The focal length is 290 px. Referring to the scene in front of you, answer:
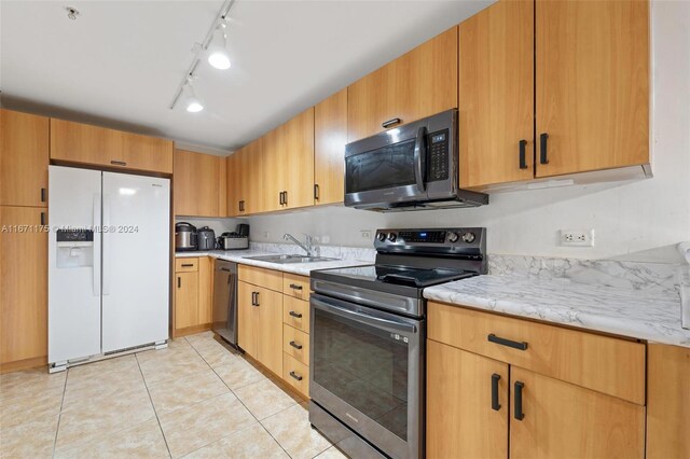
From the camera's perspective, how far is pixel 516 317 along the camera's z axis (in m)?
0.98

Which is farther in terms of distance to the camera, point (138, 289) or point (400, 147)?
point (138, 289)

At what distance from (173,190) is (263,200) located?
1.08 meters

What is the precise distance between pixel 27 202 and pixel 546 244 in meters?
3.81

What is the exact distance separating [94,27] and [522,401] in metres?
2.72

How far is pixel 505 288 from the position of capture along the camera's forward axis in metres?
1.24

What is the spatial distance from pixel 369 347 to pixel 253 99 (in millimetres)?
2203

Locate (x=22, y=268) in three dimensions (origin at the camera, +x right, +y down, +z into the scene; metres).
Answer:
(-2.69, 0.33, 2.44)

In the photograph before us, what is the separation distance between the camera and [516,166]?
1237 millimetres

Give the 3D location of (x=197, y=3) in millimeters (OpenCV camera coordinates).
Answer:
(-738, -1133, 1468)

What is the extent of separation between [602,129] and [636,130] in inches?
3.5

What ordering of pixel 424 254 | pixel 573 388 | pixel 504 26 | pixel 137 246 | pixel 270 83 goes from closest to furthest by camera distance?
pixel 573 388, pixel 504 26, pixel 424 254, pixel 270 83, pixel 137 246

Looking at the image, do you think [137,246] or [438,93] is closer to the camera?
[438,93]

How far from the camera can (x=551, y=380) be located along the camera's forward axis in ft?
2.99

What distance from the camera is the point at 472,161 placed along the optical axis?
1367 millimetres

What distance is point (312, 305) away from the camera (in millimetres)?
1743

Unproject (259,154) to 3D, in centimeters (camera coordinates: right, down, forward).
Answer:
(-90, -78, 306)

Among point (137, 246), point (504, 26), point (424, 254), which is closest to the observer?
point (504, 26)

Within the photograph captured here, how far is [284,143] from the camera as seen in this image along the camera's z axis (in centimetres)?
264

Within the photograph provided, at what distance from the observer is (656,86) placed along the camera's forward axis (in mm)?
1191

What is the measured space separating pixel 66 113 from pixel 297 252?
2.55 metres

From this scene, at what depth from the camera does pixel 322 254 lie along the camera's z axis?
9.14 feet

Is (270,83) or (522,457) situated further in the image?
(270,83)
